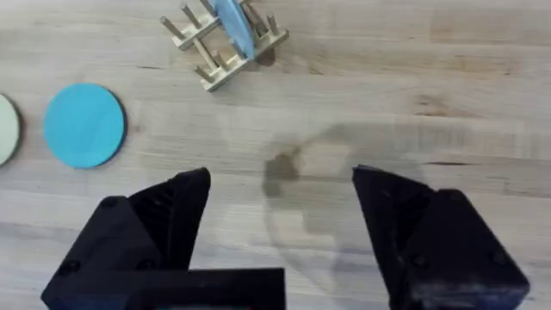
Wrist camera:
Depth to the spot at pixel (239, 171), please. [cm] 41.4 cm.
Looking at this photo, what's the depth of the spot at pixel (493, 225)? [cm] 38.5 cm.
Depth of the spot at pixel (210, 103) from the viewer? [cm] 41.9 cm.
How much is the distance from the spot at pixel (173, 170) to the spot at pixel (199, 98)? [cm] 10.3 cm.
Determine whether the spot at pixel (256, 97) is located at a distance greater than 56 cm from the camera. Answer yes or no. No.
camera to the spot at pixel (200, 154) distance pls
[cm] 41.9 cm.
